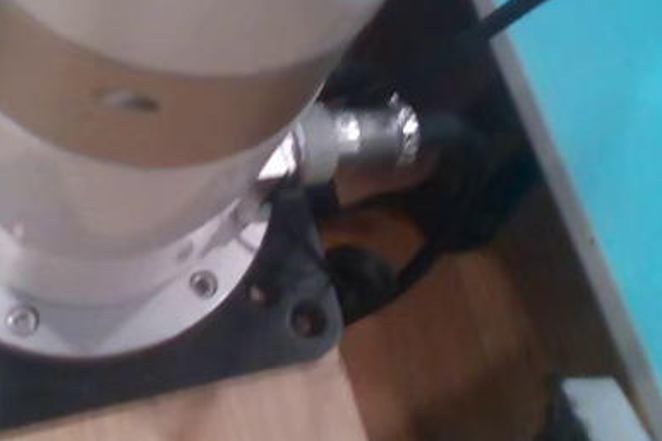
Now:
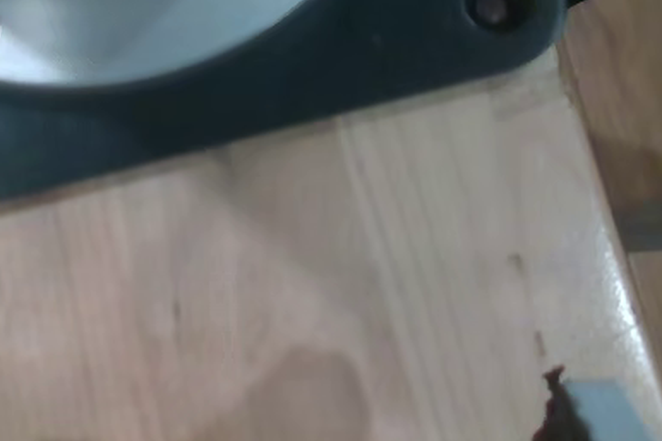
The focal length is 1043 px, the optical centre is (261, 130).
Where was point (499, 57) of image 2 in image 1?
[309, 351]
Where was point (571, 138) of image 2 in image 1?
[347, 400]
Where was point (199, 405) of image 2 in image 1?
out of view
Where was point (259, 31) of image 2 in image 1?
[187, 328]
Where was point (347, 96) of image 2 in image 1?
[226, 370]
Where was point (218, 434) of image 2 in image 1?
out of view
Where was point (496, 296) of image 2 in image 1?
out of view
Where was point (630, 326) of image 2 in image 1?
out of view
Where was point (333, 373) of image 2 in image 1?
out of view
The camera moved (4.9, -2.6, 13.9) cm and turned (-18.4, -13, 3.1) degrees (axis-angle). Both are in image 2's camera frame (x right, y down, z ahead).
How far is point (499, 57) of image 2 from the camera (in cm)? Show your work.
Match in image 1: (309, 351)
Lens distortion: small
Corrected for the turn = (309, 351) rotated by (18.4, 13, -3.1) degrees = (555, 3)
Disparity in x = 555 - 499 = 56 px
Pixels from centre = 555 - 261 = 294 px
Depth = (focal length × move right - pixels from centre × move ahead) / disparity = (1043 × 4.9 - 294 × 13.9) / 56 = (5110.7 - 4086.6) / 56 = 1024.1 / 56 = 18.3 cm
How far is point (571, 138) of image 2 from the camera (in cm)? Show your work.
Match in image 1: (347, 400)
Lens distortion: small
Corrected for the turn = (347, 400) rotated by (18.4, 13, -3.1) degrees = (595, 51)
Disparity in y = 51 - 138 = -87 px
Pixels from centre = 51 - 130 = -79 px
Depth = (focal length × move down - pixels from centre × move ahead) / disparity = (1043 × (-2.6) - (-79) × 13.9) / (-87) = (-2711.8 - (-1098.1)) / (-87) = -1613.7 / (-87) = 18.5 cm
